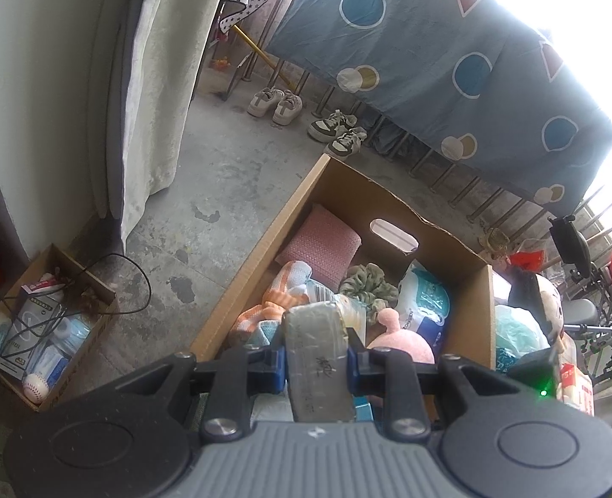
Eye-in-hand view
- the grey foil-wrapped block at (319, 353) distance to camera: 11 cm
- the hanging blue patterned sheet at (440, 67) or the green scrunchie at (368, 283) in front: the green scrunchie
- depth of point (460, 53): 110 cm
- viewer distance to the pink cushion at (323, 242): 42 cm
